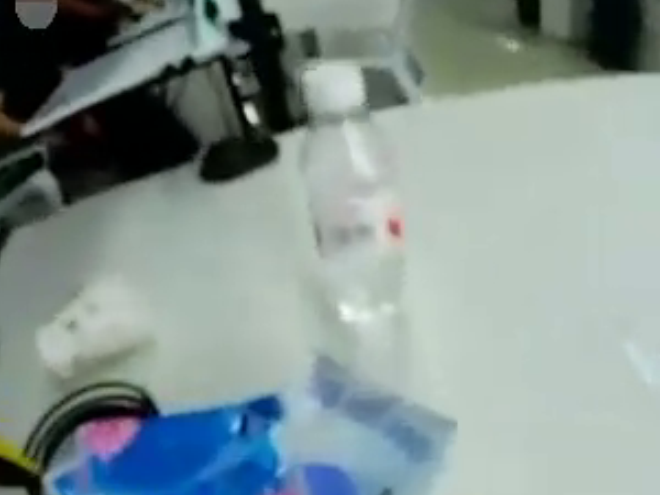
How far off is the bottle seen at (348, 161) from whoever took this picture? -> Around 240 mm.
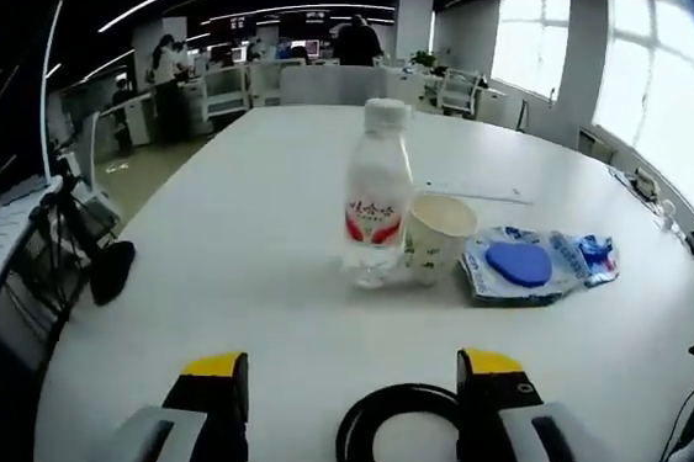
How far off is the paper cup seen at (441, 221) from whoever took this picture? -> Around 249 mm.
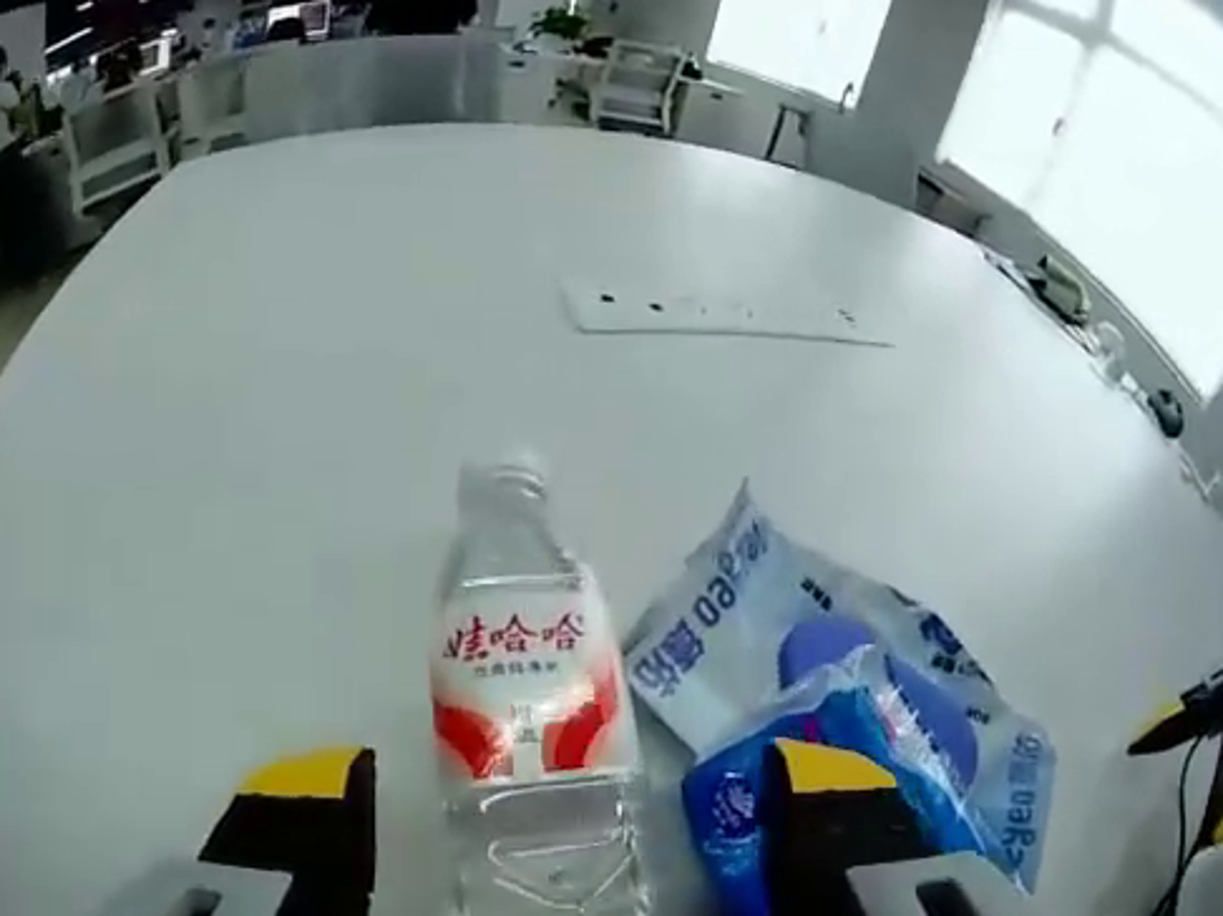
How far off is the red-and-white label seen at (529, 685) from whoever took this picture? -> Around 118 mm.
